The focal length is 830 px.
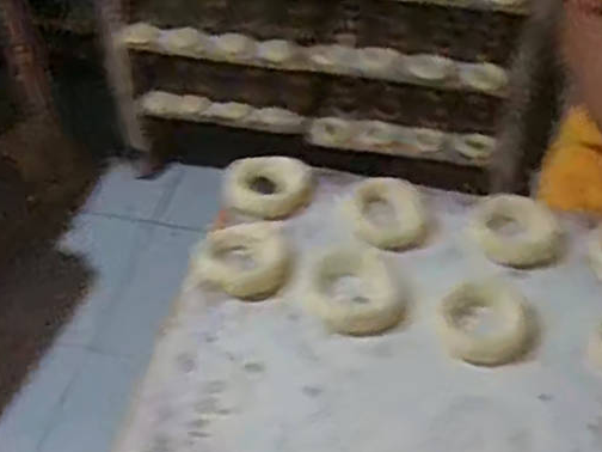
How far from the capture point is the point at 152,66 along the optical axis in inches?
77.61

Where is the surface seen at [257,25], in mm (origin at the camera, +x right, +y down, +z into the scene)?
(-98, -447, 1877)

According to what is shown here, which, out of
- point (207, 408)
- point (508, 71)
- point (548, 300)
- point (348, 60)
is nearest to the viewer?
point (207, 408)

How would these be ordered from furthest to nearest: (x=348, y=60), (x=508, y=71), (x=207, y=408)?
(x=348, y=60) → (x=508, y=71) → (x=207, y=408)

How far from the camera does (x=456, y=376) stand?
614mm

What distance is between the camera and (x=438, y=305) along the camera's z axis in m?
0.655

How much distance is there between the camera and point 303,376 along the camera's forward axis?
608mm

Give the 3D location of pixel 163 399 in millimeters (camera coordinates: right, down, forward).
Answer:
(-100, 126, 597)

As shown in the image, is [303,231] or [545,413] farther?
[303,231]

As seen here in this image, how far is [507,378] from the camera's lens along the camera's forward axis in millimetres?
614

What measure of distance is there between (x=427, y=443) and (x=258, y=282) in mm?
184

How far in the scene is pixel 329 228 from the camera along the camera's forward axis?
712mm

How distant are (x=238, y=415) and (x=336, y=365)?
8.3cm

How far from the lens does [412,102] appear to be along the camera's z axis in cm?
190.4

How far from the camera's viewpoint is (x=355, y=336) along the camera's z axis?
0.635 meters

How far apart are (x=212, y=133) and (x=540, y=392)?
1478 mm

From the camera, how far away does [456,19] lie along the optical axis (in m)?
1.728

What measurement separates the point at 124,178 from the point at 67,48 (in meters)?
0.318

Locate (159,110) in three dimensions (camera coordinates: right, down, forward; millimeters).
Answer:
(-339, -275, 1996)

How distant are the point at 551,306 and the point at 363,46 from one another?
128.1 cm

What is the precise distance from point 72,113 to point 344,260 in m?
1.368

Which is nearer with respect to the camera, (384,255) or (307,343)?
(307,343)

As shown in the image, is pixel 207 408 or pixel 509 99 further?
pixel 509 99
